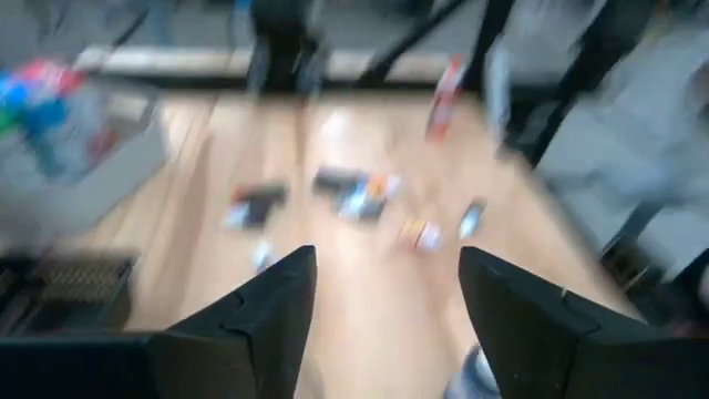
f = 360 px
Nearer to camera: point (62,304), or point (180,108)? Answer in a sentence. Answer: Point (62,304) is the nearer one.
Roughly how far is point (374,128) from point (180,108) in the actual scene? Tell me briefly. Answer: roughly 325 millimeters
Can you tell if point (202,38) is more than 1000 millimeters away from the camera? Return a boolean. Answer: true
